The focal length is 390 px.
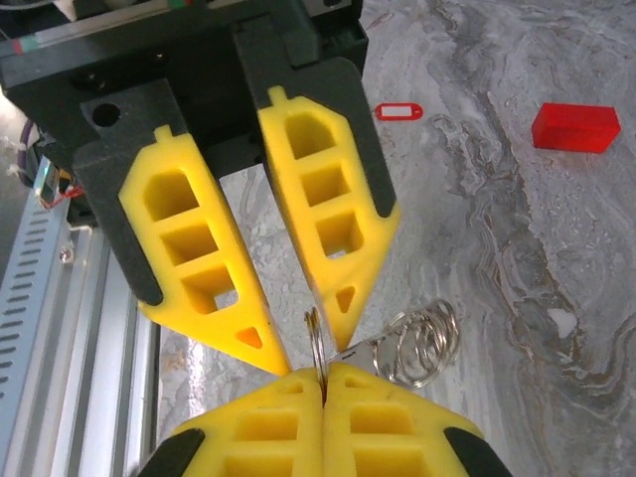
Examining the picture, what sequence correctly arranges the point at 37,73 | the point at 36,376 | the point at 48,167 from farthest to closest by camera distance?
1. the point at 48,167
2. the point at 36,376
3. the point at 37,73

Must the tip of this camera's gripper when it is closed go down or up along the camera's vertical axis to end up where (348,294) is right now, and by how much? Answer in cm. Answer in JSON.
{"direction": "up", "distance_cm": 2.2}

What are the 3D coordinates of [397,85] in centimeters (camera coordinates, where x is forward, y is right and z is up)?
(42.1, 8.6, 16.7)

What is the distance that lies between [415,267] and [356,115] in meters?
0.228

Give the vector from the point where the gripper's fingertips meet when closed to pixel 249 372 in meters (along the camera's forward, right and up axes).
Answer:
(0.177, -0.050, -0.058)

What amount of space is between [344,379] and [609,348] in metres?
0.270

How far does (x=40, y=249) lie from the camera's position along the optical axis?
0.338m

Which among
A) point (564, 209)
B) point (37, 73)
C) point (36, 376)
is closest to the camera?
point (37, 73)

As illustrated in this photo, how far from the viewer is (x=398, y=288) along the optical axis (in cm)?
29.7

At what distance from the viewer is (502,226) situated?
0.321 meters

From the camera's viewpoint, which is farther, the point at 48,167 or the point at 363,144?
the point at 48,167

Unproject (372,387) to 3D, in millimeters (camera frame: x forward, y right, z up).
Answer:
(78, 11, -30)

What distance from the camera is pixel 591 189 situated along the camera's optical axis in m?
0.334

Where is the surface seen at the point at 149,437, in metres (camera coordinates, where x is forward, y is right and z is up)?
(0.255, -0.112, -0.132)

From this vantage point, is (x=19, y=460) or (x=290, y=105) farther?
(x=19, y=460)

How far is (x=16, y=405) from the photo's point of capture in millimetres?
270

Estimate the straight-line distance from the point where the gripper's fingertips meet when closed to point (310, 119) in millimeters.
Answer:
64

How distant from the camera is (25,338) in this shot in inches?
11.64

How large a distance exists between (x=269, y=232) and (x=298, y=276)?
0.050 metres

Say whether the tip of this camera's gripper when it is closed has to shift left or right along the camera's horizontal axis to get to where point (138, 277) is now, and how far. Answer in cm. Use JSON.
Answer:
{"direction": "left", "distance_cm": 4.2}

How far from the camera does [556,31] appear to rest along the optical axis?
0.455 m

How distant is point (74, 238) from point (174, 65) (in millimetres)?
310

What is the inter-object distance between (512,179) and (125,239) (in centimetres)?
34.1

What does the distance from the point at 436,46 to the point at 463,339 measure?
0.350 metres

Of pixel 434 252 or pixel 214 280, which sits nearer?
pixel 214 280

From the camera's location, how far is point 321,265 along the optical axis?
93 millimetres

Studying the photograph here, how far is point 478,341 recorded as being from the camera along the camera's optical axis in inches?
10.74
